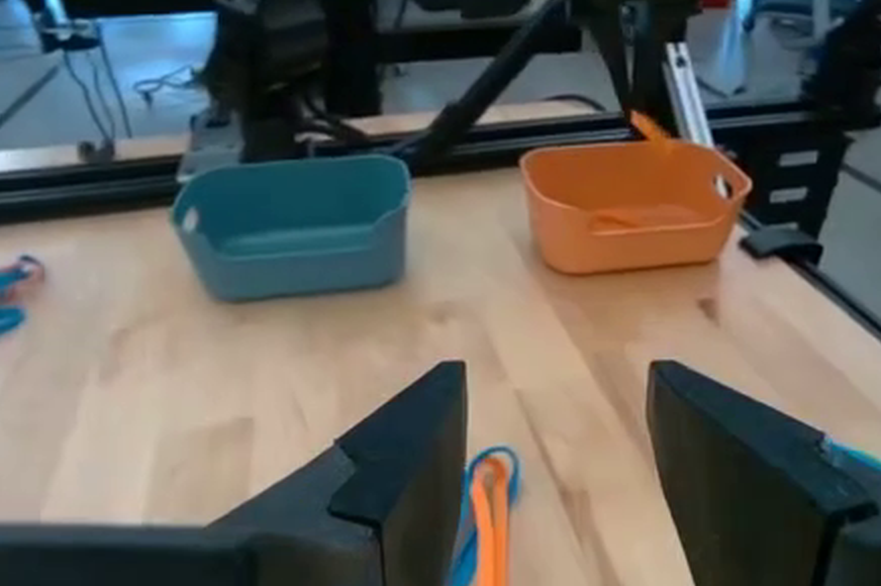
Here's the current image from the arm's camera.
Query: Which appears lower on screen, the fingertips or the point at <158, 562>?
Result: The point at <158, 562>.
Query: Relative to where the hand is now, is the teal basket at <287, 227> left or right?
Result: Left.
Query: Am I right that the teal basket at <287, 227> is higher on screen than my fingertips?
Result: Yes.
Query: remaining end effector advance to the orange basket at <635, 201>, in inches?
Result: Approximately 16.9 in.
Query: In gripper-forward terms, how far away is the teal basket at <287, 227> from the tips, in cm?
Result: Approximately 38.7 cm.
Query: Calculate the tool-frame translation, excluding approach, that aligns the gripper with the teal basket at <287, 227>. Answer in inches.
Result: Left: 6.8 in, down: 2.8 in.
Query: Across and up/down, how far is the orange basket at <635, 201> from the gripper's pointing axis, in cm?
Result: Right: 10.0 cm, down: 6.1 cm.
